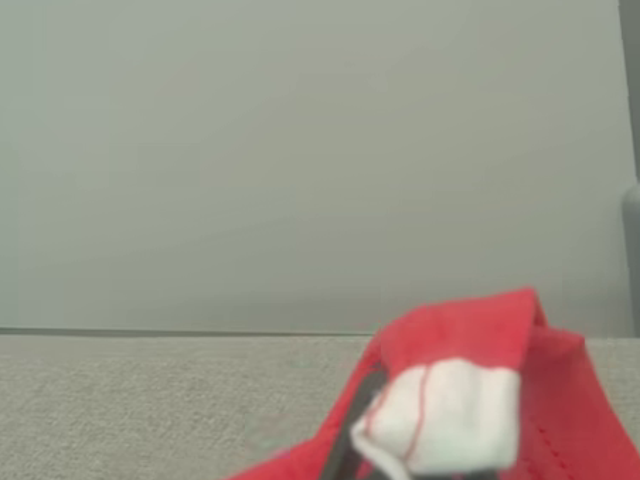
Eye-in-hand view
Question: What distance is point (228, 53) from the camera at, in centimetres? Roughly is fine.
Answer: about 50 centimetres

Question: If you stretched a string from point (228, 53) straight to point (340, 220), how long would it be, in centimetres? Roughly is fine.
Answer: about 15 centimetres

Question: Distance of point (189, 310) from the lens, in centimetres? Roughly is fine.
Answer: about 72 centimetres

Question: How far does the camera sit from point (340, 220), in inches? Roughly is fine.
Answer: about 22 inches

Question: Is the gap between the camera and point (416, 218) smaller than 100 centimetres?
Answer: yes

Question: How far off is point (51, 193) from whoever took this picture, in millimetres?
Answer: about 676 millimetres

